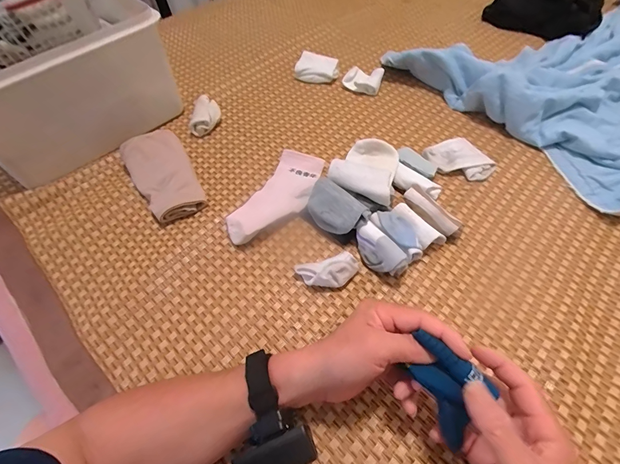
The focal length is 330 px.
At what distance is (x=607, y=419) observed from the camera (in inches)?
13.70

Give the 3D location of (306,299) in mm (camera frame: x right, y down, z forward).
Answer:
(-5, 89, 440)

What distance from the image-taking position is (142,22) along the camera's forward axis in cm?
50.4

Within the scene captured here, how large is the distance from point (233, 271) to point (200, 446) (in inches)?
8.45

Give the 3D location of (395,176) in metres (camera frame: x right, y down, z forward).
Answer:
(0.137, -0.088, 0.535)

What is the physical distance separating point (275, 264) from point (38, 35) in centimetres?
44.4

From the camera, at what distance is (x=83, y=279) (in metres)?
0.476

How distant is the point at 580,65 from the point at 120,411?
3.235ft

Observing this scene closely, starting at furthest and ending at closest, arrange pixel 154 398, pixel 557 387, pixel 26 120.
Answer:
pixel 26 120 > pixel 557 387 > pixel 154 398

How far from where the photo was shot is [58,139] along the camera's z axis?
561 millimetres

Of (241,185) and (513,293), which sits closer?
(513,293)

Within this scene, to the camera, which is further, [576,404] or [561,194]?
[561,194]

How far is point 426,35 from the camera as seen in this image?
86.4 cm

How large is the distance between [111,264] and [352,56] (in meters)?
0.694

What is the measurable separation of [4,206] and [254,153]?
400 millimetres

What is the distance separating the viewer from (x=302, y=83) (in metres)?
0.744

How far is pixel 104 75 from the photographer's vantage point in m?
0.517

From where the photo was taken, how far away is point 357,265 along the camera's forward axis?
449 millimetres

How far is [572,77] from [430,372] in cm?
69.1

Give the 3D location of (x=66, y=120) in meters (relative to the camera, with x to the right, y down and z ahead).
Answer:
(-0.397, -0.181, 0.545)

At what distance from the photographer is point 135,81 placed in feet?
1.867

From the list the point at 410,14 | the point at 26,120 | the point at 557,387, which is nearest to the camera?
the point at 557,387

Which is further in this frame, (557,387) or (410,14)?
(410,14)
